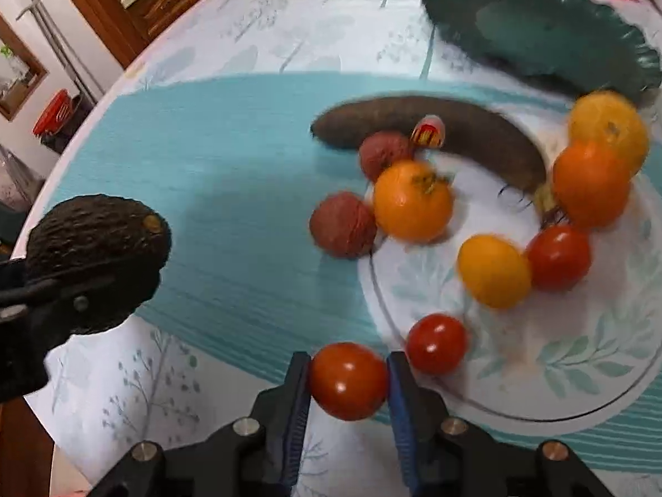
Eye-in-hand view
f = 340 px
Pulling the red tomato at 437,337 to centre it in the picture: is the trailing edge its left or right side?
Answer: right
If the robot collected items in top-down order as shown in the photo, which of the wrinkled fruit at 341,222 or the red tomato at 437,337 would be collected earlier?
Answer: the wrinkled fruit
If you kept only the pixel columns with index above width / 2, would the part of the dark green scalloped plate at 528,22 still be visible?
Answer: yes
